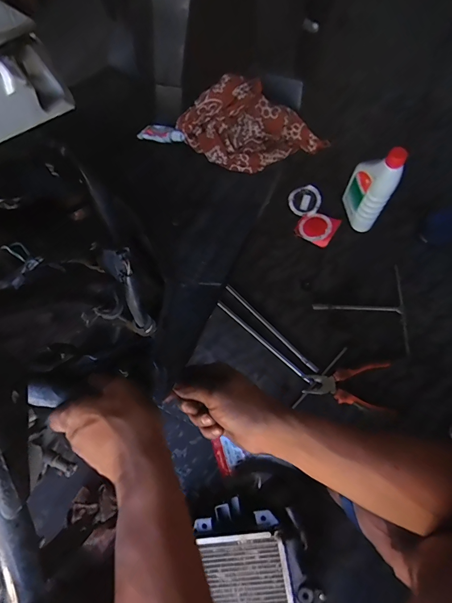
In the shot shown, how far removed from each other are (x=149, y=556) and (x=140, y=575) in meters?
0.011

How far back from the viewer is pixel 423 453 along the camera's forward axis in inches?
14.01

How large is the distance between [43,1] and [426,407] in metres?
1.469

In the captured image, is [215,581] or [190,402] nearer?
[190,402]

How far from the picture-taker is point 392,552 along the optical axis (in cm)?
48.5

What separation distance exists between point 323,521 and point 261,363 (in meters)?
0.269

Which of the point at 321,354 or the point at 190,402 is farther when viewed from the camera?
the point at 321,354

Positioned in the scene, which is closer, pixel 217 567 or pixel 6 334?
pixel 6 334

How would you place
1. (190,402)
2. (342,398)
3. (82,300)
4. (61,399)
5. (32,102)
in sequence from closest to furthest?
1. (32,102)
2. (82,300)
3. (61,399)
4. (190,402)
5. (342,398)

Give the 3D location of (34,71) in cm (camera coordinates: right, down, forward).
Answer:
(-9.3, -11.1, 17.1)

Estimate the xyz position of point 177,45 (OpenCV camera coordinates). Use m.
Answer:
(-0.059, -0.311, 0.432)

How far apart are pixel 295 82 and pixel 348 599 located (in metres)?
0.758

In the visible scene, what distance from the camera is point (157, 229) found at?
0.406 m

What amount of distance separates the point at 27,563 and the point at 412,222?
2.901 feet

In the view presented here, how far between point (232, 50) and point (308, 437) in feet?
1.736

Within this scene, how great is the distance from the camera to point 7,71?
0.132 meters

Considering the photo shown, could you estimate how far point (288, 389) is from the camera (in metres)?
0.642

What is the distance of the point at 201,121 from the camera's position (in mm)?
459

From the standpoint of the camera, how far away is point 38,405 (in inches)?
12.80

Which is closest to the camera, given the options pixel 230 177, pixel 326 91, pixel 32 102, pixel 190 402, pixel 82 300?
pixel 32 102

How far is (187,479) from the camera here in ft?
1.982

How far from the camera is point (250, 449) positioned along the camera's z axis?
0.380 meters

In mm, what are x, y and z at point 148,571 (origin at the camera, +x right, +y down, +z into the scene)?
(-48, 166, 219)
